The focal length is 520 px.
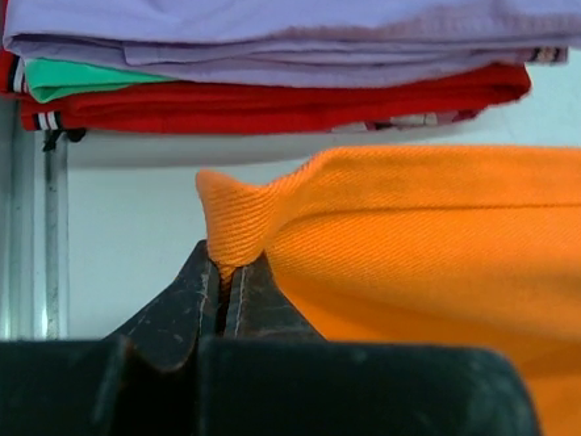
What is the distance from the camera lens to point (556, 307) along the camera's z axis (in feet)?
0.633

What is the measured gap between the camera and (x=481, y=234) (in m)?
0.168

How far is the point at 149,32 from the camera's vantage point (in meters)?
0.278

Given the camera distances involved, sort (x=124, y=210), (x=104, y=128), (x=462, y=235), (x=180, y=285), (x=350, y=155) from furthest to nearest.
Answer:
(x=124, y=210), (x=104, y=128), (x=462, y=235), (x=350, y=155), (x=180, y=285)

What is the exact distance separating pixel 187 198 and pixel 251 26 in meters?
0.156

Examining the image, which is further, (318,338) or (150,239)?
(150,239)

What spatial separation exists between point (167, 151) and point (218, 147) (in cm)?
4.1

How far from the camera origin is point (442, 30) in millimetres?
313

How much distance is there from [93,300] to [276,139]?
0.619 feet

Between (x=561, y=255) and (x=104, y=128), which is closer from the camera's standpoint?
(x=561, y=255)

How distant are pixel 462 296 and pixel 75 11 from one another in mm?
246

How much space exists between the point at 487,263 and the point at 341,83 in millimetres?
198

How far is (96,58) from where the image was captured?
11.23 inches

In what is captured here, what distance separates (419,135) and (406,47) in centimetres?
12.8

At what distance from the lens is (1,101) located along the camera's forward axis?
1.312 feet

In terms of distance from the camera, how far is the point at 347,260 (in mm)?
149

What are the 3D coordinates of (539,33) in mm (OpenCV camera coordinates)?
(152, -113, 322)

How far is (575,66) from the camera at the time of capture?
473 mm

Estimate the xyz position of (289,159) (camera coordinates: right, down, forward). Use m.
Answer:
(-0.001, -0.048, 0.418)

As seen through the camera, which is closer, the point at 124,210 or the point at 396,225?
the point at 396,225

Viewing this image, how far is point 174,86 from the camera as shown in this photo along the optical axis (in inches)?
12.63

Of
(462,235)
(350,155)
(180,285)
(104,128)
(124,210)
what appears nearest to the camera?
(180,285)

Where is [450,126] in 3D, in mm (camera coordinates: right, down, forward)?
(134, -77, 442)
